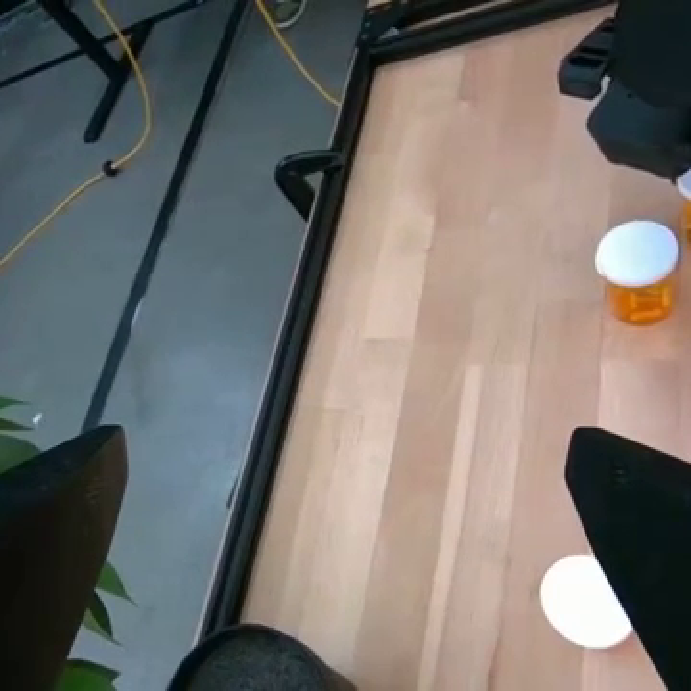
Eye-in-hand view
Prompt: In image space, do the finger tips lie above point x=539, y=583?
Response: yes

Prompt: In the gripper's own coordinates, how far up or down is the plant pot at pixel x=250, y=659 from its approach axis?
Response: down by 9.8 inches

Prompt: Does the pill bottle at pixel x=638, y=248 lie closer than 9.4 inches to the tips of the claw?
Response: no

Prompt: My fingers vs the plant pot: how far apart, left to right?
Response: left by 1.0 inches

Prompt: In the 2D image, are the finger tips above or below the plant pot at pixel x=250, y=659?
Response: above

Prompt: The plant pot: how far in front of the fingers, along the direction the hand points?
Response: 7.6 inches

